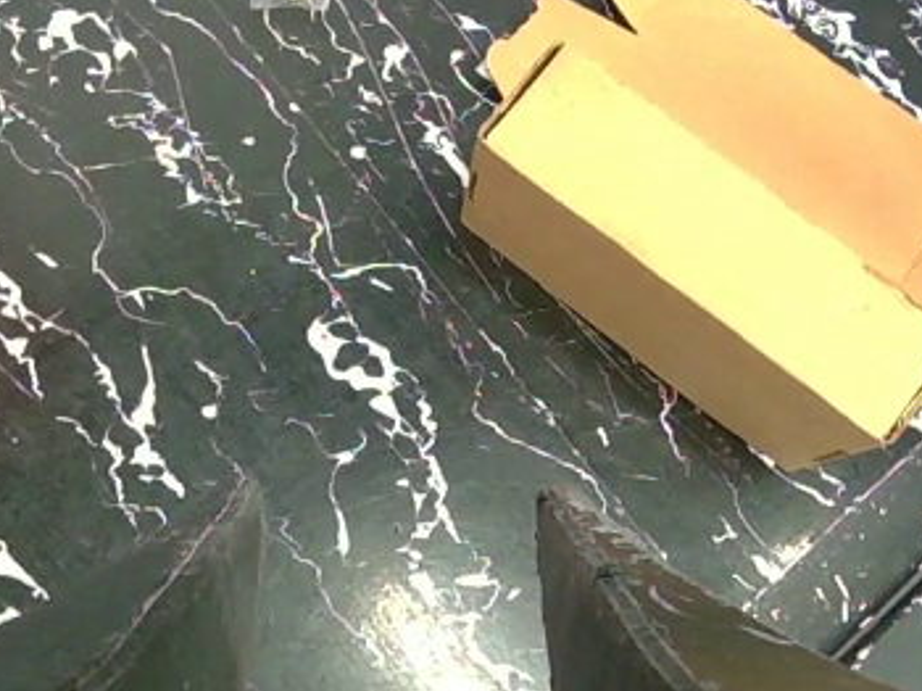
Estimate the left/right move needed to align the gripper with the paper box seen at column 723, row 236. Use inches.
From here, 4.4 in right.
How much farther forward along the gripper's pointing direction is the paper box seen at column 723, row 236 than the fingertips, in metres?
I'd say 0.188 m.
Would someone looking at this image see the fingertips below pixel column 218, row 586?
No.
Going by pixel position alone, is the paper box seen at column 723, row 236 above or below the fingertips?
In the image, the paper box seen at column 723, row 236 is above the fingertips.
